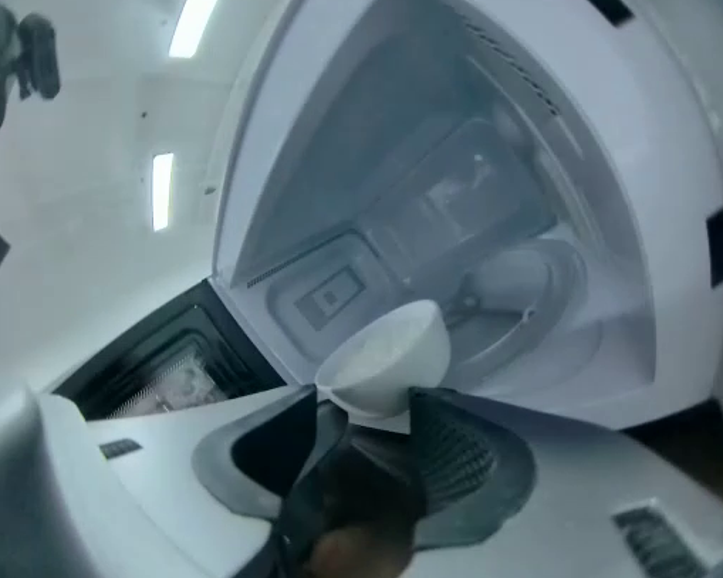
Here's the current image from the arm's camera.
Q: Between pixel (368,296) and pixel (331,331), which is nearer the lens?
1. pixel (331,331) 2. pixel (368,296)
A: 1.
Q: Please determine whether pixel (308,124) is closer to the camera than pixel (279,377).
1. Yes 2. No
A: 1.
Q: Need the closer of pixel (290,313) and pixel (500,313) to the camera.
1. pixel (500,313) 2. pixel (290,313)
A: 1.
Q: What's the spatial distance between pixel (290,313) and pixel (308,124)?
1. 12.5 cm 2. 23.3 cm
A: 2.
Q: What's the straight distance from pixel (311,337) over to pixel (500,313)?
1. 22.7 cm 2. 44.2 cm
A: 1.
